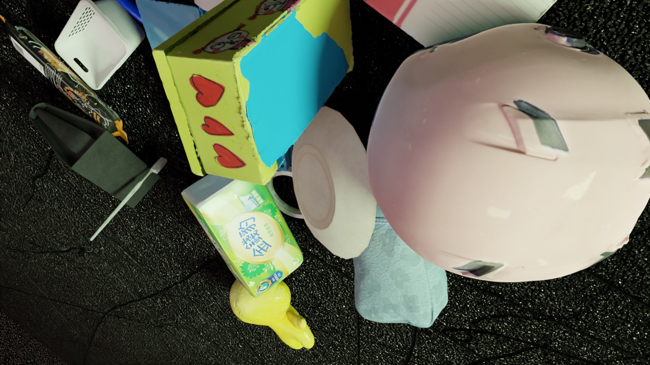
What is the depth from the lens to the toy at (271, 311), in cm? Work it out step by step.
Opposite edges: (229, 291), (314, 337)
True size parallel to the image plane ~ 18.1 cm
Apparent size = sqrt((314 - 229)**2 + (337 - 291)**2) = 97 px
Focal length ~ 470 px
Distance from the camera = focal length * true size / apparent size = 470 * 18.1 / 97 = 87.7 cm
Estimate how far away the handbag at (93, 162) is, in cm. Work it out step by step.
Opposite edges: (31, 108), (145, 193)
True size parallel to the image plane ~ 23.3 cm
Apparent size = sqrt((145 - 31)**2 + (193 - 108)**2) = 142 px
Distance from the camera = focal length * true size / apparent size = 470 * 23.3 / 142 = 77.1 cm
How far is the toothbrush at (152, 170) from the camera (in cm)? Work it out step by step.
Opposite edges: (165, 158), (90, 241)
True size parallel to the image plane ~ 17.5 cm
Apparent size = sqrt((165 - 90)**2 + (241 - 158)**2) = 112 px
Distance from the camera = focal length * true size / apparent size = 470 * 17.5 / 112 = 73.4 cm
